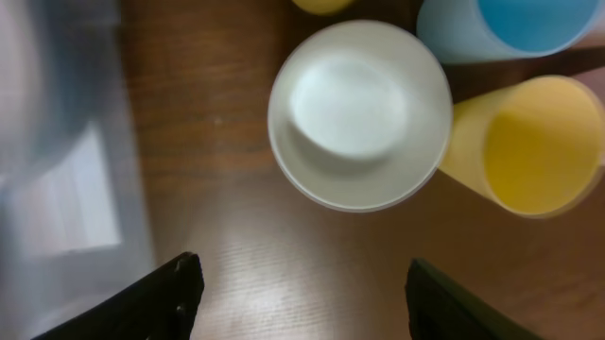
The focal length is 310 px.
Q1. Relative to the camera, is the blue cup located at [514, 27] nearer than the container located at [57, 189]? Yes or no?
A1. yes

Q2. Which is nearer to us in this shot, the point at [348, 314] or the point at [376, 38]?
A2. the point at [376, 38]

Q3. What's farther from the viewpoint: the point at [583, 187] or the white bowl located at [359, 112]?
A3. the white bowl located at [359, 112]

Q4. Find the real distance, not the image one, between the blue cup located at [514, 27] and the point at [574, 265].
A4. 23.2 centimetres

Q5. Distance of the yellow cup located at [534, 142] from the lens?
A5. 19.8 centimetres

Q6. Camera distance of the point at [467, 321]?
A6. 6.1 centimetres

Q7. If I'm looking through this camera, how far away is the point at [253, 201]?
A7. 24.4 centimetres

